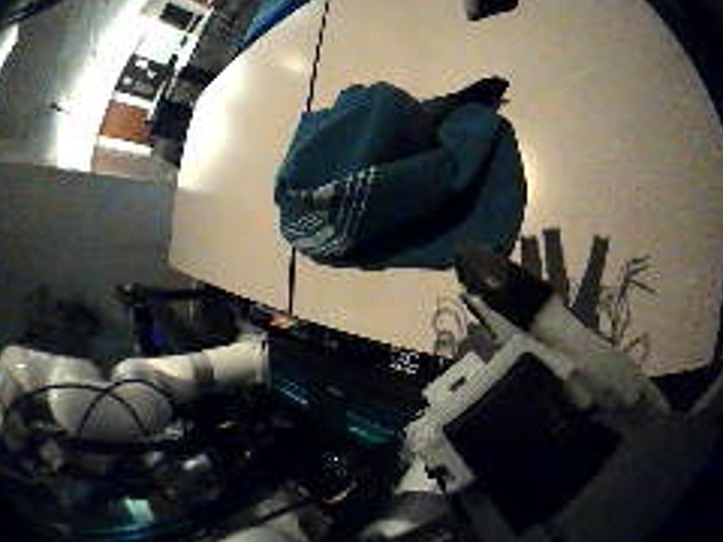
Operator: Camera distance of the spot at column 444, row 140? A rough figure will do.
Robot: 20 centimeters
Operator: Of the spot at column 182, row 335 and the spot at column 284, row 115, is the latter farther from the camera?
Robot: nope
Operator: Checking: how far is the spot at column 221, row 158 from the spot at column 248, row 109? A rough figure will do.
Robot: 16 centimeters
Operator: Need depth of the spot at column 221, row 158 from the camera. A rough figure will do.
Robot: 54 centimeters
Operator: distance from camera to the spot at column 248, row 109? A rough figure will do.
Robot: 47 centimeters
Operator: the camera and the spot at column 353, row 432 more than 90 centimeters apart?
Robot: nope
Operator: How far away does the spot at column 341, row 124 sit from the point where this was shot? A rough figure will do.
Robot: 18 centimeters
